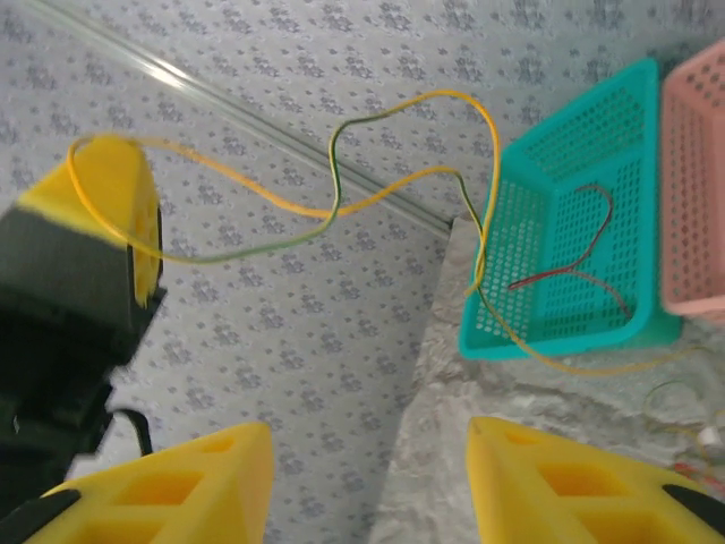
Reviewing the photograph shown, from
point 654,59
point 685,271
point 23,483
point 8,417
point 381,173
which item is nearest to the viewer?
point 8,417

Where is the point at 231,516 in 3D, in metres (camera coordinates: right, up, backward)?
(-0.021, -0.039, -0.069)

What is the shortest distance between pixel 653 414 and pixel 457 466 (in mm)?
299

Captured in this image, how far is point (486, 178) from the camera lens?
2.817 feet

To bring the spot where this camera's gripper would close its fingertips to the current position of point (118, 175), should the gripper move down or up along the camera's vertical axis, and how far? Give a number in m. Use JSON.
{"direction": "up", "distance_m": 0.070}

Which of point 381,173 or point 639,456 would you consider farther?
point 381,173

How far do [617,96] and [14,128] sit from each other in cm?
90.5

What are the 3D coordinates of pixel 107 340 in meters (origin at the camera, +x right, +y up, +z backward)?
(-0.099, -0.026, -0.169)

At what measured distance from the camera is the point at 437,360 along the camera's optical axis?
81.0cm

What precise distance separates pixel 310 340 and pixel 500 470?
0.802 metres

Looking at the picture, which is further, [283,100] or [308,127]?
[308,127]

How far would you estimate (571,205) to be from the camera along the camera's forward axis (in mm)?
664

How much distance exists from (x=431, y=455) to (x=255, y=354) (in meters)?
0.353

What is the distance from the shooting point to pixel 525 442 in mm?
78

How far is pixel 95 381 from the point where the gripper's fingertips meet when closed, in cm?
12.8

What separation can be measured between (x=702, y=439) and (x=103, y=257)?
1.595 ft

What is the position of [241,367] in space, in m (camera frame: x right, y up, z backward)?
(-0.219, -0.171, -0.792)

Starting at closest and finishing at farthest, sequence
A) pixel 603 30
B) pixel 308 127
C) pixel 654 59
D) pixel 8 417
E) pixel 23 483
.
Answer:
1. pixel 8 417
2. pixel 23 483
3. pixel 654 59
4. pixel 603 30
5. pixel 308 127

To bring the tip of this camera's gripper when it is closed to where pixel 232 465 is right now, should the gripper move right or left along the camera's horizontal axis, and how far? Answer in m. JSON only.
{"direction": "left", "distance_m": 0.023}

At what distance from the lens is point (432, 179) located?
3.011 ft

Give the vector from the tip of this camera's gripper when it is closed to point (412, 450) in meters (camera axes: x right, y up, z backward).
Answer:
(0.083, -0.272, -0.669)

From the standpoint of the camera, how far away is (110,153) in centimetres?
15.8

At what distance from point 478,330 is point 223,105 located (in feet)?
2.105

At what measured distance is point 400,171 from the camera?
36.45 inches

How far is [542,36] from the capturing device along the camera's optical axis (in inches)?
22.08

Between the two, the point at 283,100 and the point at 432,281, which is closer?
the point at 283,100

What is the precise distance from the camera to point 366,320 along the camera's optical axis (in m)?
0.919
